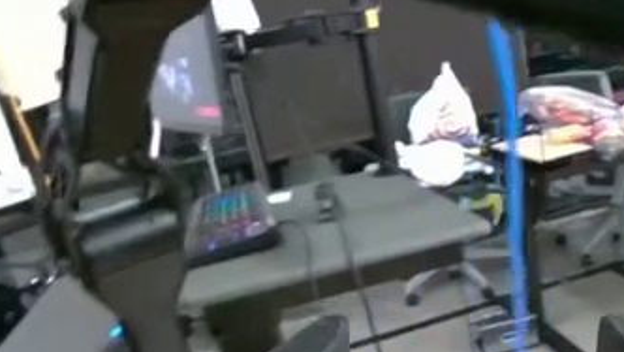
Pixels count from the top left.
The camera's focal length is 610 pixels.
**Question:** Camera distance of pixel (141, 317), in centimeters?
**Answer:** 47.9

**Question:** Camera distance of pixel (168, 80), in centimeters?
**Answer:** 115.9

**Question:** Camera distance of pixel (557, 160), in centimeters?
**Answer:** 199.6

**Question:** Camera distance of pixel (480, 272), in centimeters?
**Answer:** 312.2

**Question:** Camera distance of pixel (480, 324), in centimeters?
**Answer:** 252.9

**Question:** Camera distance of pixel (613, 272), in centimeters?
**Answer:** 283.8

